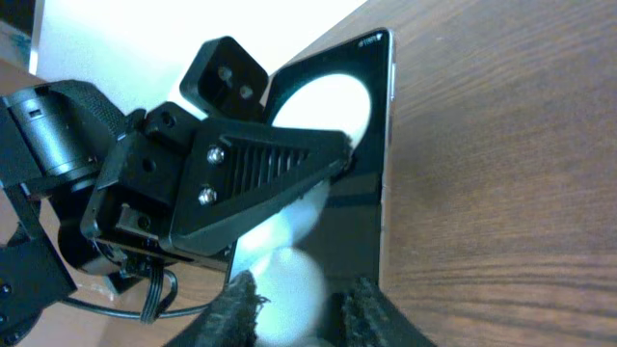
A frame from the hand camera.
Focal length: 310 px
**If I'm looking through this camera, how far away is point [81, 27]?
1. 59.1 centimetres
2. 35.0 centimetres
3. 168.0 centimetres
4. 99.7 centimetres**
1

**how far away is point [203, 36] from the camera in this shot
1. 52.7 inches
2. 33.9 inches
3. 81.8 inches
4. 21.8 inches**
4

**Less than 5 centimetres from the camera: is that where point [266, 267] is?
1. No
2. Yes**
1

